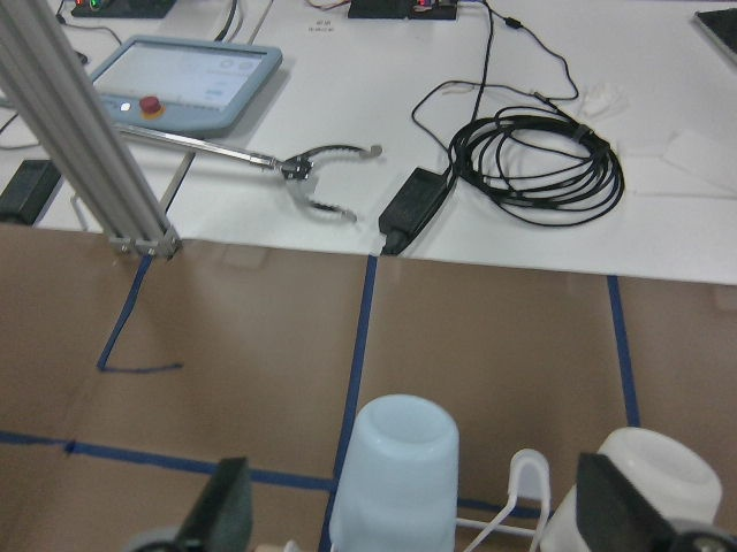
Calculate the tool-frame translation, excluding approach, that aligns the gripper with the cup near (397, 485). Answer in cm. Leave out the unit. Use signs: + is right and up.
0.2, -6.4
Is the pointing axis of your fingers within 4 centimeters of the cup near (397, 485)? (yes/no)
no
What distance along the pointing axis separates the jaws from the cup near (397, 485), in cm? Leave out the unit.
11.9
